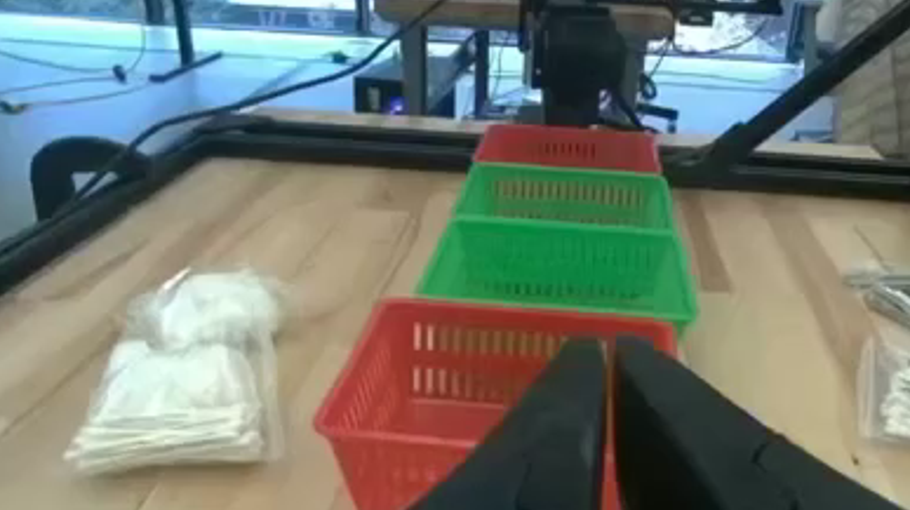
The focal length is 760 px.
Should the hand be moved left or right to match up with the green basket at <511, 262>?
To line up with the green basket at <511, 262>, the gripper must shift left.
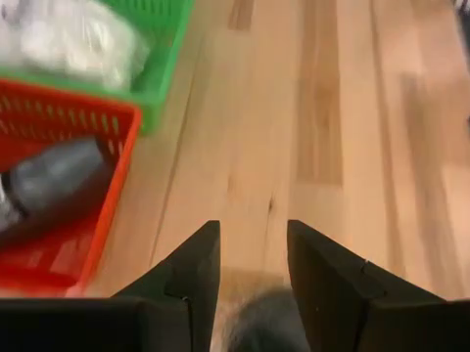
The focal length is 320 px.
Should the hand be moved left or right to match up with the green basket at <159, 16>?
To line up with the green basket at <159, 16>, the gripper must shift left.
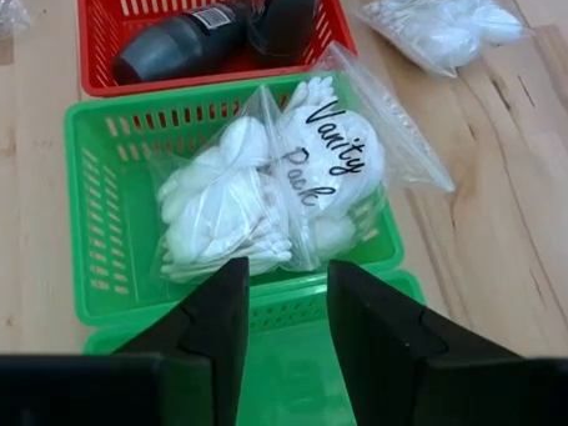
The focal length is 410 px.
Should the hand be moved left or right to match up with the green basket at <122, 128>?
To line up with the green basket at <122, 128>, the gripper must shift left.
